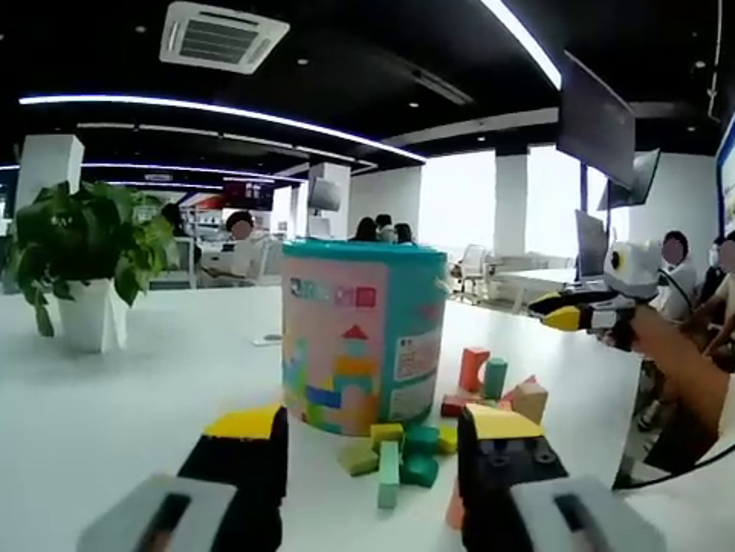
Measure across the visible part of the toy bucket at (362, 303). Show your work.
Physical size ~ 17.0 cm
Edges: (284, 336), (439, 342)
Size in pixels = sqrt((439 - 284)**2 + (342 - 336)**2) = 155 px
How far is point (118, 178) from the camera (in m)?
5.188
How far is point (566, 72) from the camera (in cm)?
73.1
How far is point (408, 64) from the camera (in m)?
3.032
